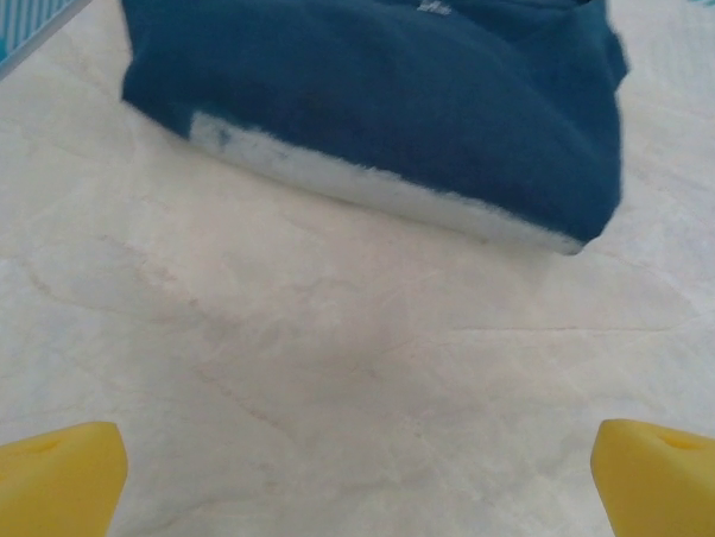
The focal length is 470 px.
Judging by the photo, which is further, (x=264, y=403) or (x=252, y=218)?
(x=252, y=218)

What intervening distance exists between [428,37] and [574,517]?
19.9 centimetres

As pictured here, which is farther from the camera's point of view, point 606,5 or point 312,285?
point 606,5

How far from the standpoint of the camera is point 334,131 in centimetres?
19.8

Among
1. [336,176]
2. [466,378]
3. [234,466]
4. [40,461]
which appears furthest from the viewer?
[336,176]

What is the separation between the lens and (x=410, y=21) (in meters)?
0.211

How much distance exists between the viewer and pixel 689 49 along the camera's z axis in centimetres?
32.4

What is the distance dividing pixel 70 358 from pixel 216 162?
4.20 inches

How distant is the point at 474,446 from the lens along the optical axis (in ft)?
0.561

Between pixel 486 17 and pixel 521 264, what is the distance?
0.434 ft

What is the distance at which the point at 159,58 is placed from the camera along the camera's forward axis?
19.1cm

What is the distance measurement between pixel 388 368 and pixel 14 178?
18.4 centimetres

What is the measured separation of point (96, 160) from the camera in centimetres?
21.4

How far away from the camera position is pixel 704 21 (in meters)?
0.345

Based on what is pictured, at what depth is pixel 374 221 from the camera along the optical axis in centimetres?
21.7

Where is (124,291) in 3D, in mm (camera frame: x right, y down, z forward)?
(-93, 9, 184)

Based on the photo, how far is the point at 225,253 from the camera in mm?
198

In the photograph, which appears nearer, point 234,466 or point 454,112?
point 234,466

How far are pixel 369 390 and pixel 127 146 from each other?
161 mm

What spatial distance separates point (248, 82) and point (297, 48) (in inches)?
0.99

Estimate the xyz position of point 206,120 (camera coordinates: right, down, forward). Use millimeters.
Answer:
(-66, -65, 203)

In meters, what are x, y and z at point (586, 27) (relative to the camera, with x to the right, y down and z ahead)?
(0.114, -0.120, 0.231)

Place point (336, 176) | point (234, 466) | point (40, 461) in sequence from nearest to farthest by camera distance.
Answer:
point (40, 461) < point (234, 466) < point (336, 176)
